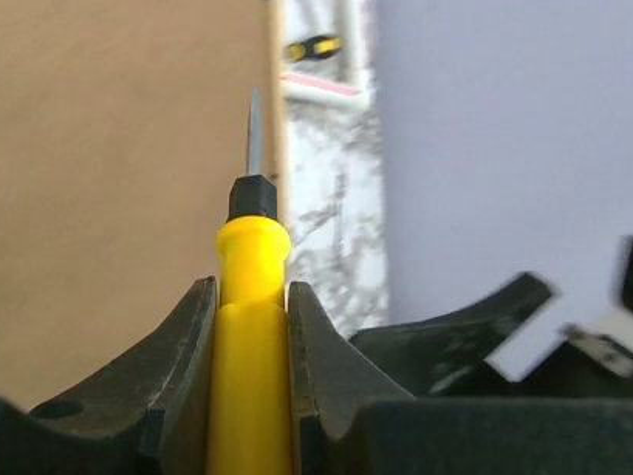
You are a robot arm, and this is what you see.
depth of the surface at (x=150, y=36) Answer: 349 millimeters.
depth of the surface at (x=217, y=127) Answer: 424 millimeters.
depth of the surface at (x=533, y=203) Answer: 798 millimeters.
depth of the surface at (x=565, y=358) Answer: 310 millimeters.
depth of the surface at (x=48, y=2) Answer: 280 millimeters.
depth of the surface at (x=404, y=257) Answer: 876 millimeters.
